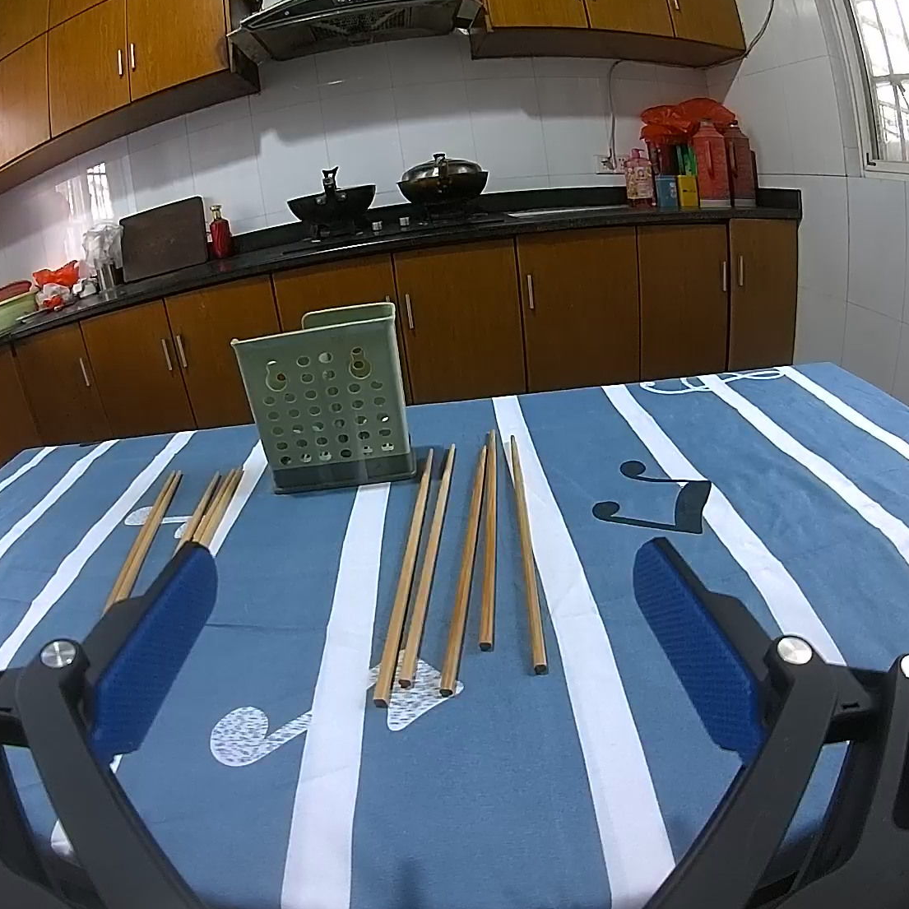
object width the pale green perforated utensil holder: 5.1 inches
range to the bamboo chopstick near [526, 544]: 13.0 inches
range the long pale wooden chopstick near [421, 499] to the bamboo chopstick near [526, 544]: 3.9 inches
